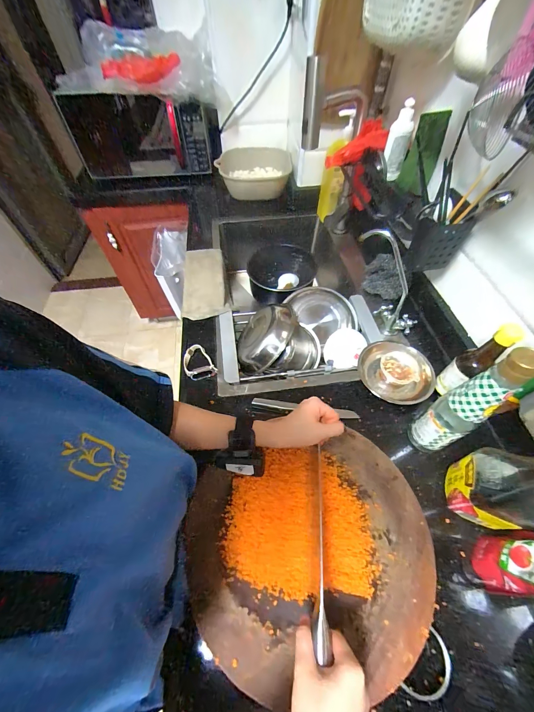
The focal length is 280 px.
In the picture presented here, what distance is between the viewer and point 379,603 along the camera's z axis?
353mm

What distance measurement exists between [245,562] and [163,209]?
1.183 meters

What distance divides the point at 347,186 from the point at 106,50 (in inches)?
33.29

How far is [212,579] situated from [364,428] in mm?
343

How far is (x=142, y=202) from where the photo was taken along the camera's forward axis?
1120 mm

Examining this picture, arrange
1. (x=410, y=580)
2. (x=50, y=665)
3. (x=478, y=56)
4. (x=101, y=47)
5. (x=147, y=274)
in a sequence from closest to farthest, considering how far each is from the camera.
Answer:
(x=50, y=665) < (x=410, y=580) < (x=478, y=56) < (x=101, y=47) < (x=147, y=274)

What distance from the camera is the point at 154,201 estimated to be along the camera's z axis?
109.3 centimetres

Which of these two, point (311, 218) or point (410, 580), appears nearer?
point (410, 580)

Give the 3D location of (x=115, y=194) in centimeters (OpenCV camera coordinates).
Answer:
(-61.6, -65.7, 113.1)

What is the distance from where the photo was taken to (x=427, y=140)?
61.6 cm

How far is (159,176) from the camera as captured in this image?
1103 millimetres

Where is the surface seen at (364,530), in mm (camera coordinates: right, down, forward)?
(138, 248, 395)

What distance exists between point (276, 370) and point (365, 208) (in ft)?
1.790

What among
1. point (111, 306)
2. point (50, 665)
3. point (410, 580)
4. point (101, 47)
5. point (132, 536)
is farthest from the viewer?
point (111, 306)

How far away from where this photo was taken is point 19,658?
0.489 feet

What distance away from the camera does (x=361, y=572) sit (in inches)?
14.48

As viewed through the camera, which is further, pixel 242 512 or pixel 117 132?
pixel 117 132

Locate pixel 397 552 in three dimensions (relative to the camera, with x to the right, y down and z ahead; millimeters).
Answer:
(179, 269, 381)

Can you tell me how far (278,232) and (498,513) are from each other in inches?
35.85

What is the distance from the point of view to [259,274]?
3.429 feet

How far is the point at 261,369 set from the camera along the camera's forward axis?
60.5 cm

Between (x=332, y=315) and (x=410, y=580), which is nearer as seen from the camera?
(x=410, y=580)

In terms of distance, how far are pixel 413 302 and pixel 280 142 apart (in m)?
0.848
